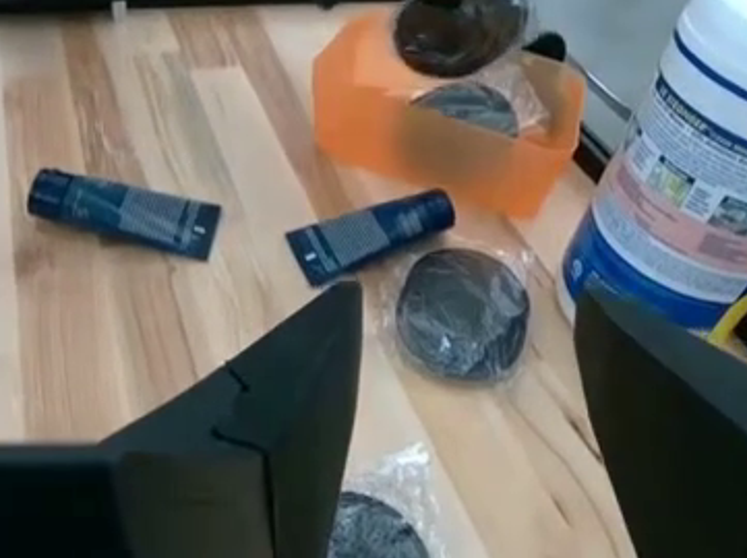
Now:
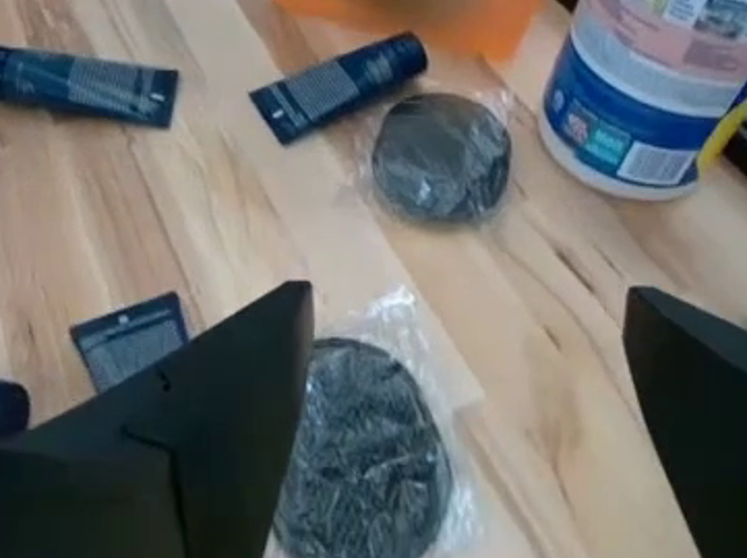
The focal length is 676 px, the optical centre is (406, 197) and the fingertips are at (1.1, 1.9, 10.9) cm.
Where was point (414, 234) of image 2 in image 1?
[432, 390]
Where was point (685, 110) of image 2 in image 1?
[699, 294]
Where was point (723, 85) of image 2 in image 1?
[734, 276]
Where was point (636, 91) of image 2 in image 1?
[652, 273]
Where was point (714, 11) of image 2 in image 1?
[728, 210]
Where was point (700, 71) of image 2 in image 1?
[713, 261]
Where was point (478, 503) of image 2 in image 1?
out of view
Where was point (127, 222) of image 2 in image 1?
[158, 353]
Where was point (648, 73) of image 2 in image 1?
[665, 257]
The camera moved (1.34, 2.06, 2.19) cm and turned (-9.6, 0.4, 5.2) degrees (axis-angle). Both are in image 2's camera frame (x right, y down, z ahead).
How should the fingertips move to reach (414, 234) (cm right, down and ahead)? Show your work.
In image 1: (432, 390)
Lens distortion: small
With the camera's turn undone = (432, 390) rotated by (9.6, -0.4, -5.2) degrees = (438, 269)
Shift in y = 269 − 234 = 35 px
Pixels from centre = 269 − 197 = 72 px
Depth = (focal length × move down − pixels from centre × move ahead) / shift = (676 × 2.06 − 72 × 2.19) / 35 = (1392.56 − 157.68) / 35 = 1234.88 / 35 = 35.3 cm
Right of the camera = (x − centre x) × depth / focal length = (414 − 406) × 35.3 / 676 = 0.4 cm
Down from the camera = (y − centre y) × depth / focal length = (234 − 197) × 35.3 / 676 = 1.9 cm
From the fingertips = (right, down, depth) − fingertips = (0.4, 1.9, 35.3) − (1.1, 1.9, 10.9) = (-0.7, 0.0, 24.4) cm
Between the fingers? no
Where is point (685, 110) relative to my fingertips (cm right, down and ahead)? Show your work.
In image 1: (699, 294)
Lens distortion: small
With the camera's turn undone = (699, 294) rotated by (9.6, -0.4, -5.2) degrees = (694, 154)
Shift in y = 154 − 110 = 44 px
Pixels from centre = 154 − 197 = -43 px
Depth = (focal length × move down − pixels from centre × move ahead) / shift = (676 × 2.06 − (-43) × 2.19) / 44 = (1392.56 − (-94.17)) / 44 = 1486.73 / 44 = 33.8 cm
Right of the camera ≈ 14.1 cm
Down from the camera ≈ -4.4 cm
From the fingertips = (right, down, depth) − fingertips = (14.1, -4.4, 33.8) − (1.1, 1.9, 10.9) = (13.0, -6.3, 22.9) cm
Between the fingers? no
